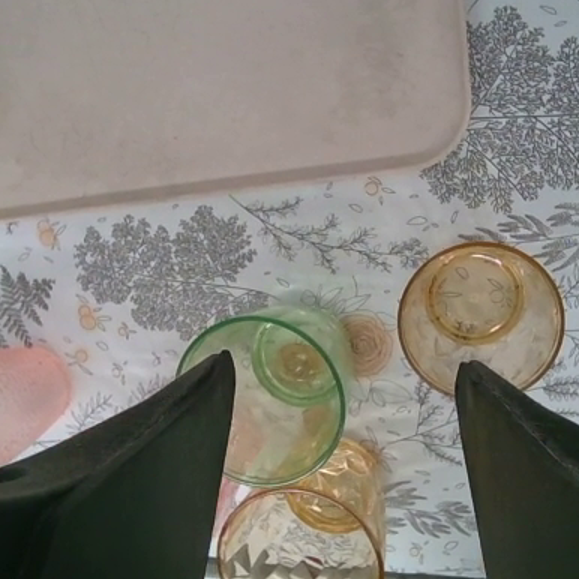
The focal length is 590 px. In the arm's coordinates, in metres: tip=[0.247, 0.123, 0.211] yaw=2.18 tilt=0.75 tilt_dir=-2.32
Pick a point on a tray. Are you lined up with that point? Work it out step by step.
Tray: pixel (123, 71)
Going straight down, the gripper lands at: (398, 300)
Offset right in the image ≈ -0.172 m
Offset up in the image ≈ 0.122 m
Image right, in the arm's axes = (cos(yaw), sin(yaw)) = (cos(2.18), sin(2.18)) = (-0.572, 0.820)
Image up, in the arm's axes = (-sin(yaw), cos(yaw)) = (-0.820, -0.572)
Move = offset right * image right + offset up * image up = -0.172 * (-0.572, 0.820) + 0.122 * (-0.820, -0.572) = (-0.002, -0.211) m
Target = tip + move = (0.247, 0.123) + (-0.002, -0.211) = (0.245, -0.088) m
Length of the move = sqrt((-0.002)^2 + (-0.211)^2) = 0.211 m
Lined up (within 0.02 m)? 0.211 >= 0.02, so no
